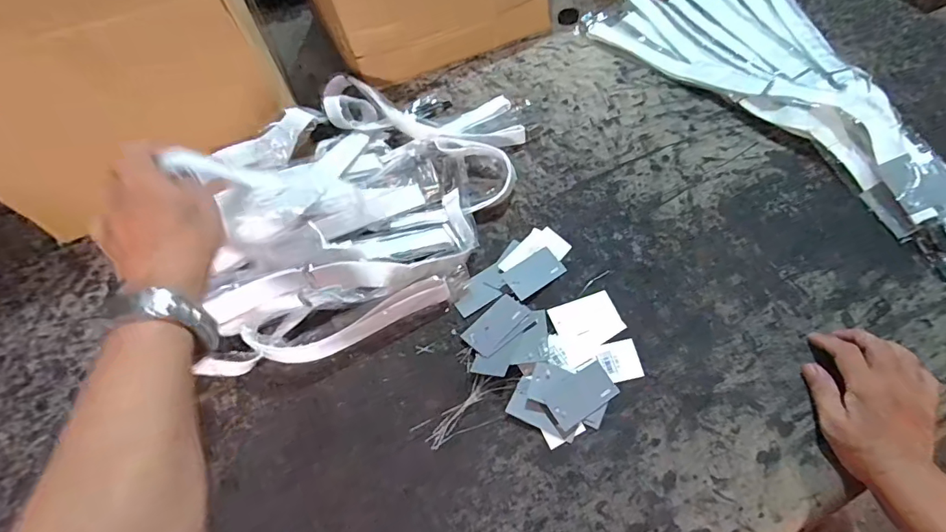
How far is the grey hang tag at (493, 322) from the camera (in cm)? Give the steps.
Opposite edges: (473, 350), (523, 303)
Physical size ≈ 7.5 cm
Size in pixels = √((523 − 473)² + (350 − 303)²) = 69 px
Focal length ≈ 470 px
Distance = focal length × physical size ÷ size in pixels = 470 × 7.5 ÷ 69 = 51.1 cm
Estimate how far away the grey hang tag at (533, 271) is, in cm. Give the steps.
Opposite edges: (510, 291), (558, 259)
Physical size ≈ 6.7 cm
Size in pixels = √((558 − 510)² + (291 − 259)²) = 58 px
Distance = focal length × physical size ÷ size in pixels = 470 × 6.7 ÷ 58 = 54.3 cm
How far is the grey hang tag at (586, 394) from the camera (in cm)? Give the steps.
Opposite edges: (548, 412), (606, 372)
Physical size ≈ 7.0 cm
Size in pixels = √((606 − 548)² + (412 − 372)²) = 70 px
Distance = focal length × physical size ÷ size in pixels = 470 × 7.0 ÷ 70 = 47.0 cm
